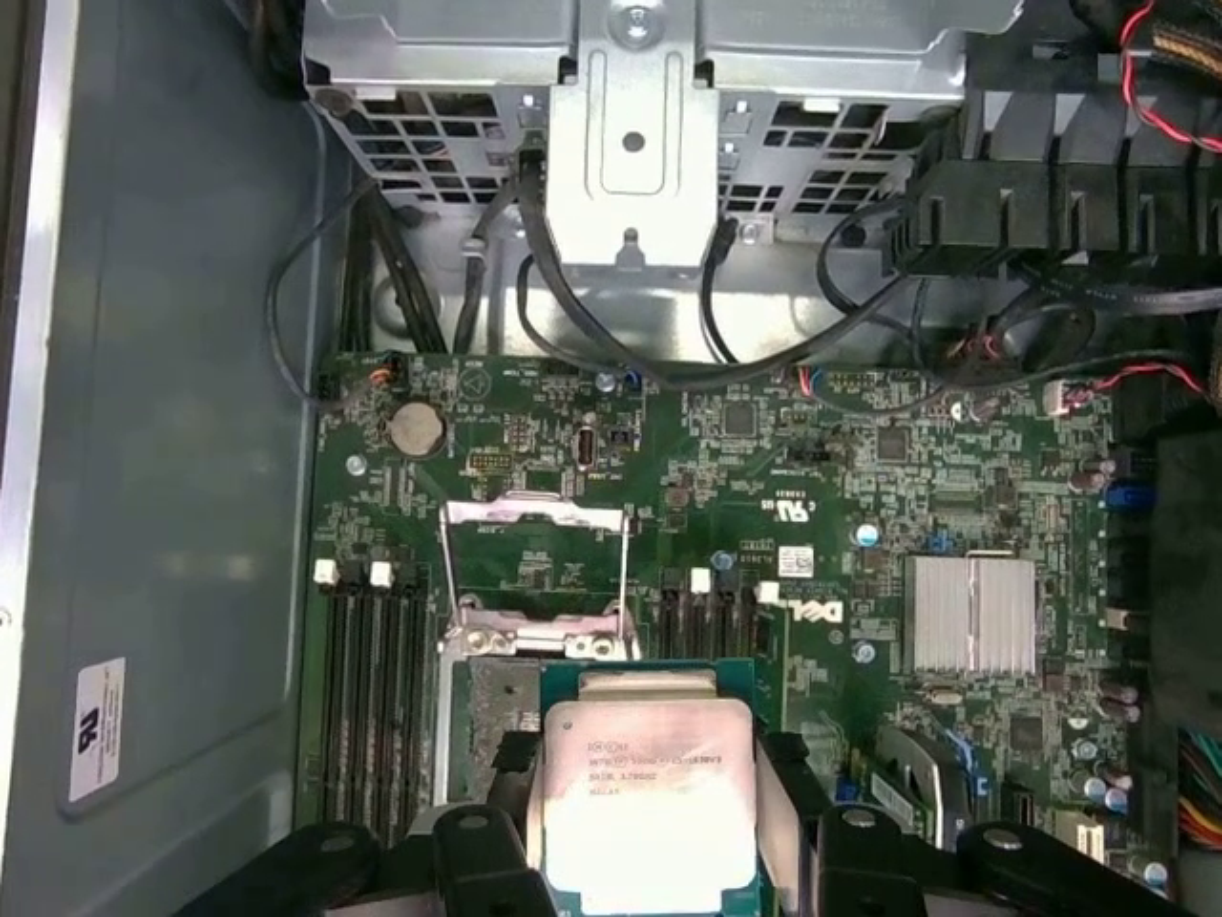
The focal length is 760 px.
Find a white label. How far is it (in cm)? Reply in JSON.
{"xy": [96, 726], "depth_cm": 17.6}
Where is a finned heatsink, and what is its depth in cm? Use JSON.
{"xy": [972, 612], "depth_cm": 27.5}
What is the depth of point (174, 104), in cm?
19.3
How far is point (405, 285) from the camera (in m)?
0.305
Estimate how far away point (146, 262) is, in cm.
18.1
